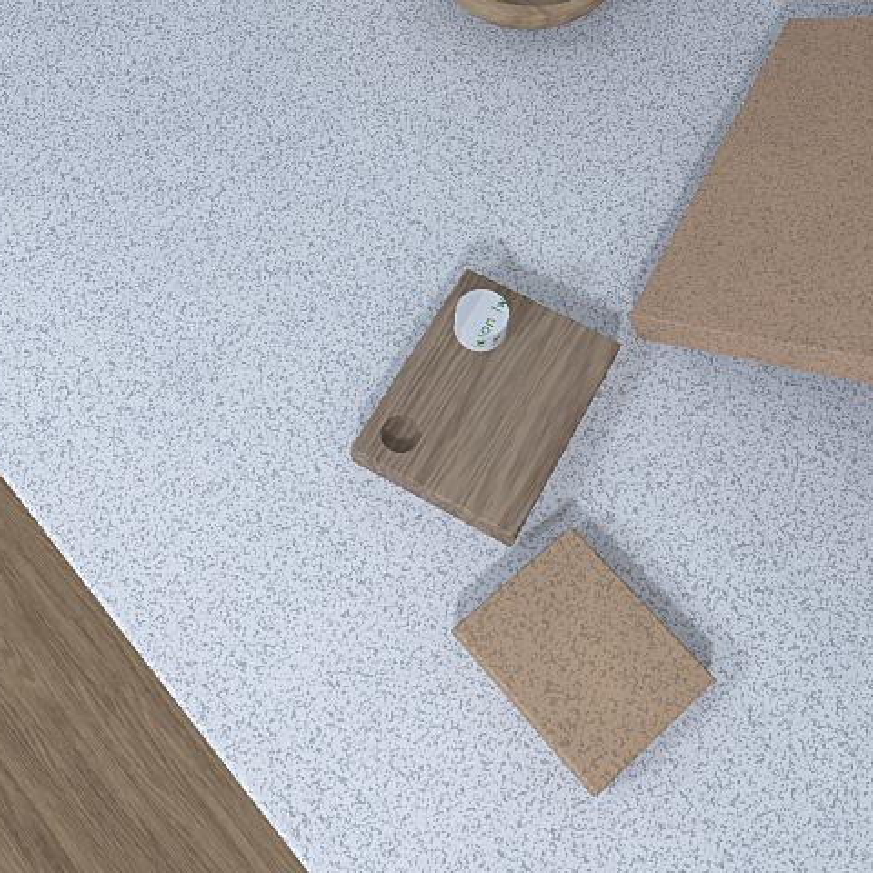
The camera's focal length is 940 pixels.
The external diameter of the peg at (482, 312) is 2.0 centimeters.
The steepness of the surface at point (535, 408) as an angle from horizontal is 0°.
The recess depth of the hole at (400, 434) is 0.5 centimeters.
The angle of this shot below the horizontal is 68°.
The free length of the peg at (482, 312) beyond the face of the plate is 1.2 centimeters.
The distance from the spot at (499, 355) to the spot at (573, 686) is 12.3 centimeters.
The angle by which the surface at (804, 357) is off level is 89°.
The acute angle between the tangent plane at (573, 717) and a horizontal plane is 0°.
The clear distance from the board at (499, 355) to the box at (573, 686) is 0.9 centimeters.
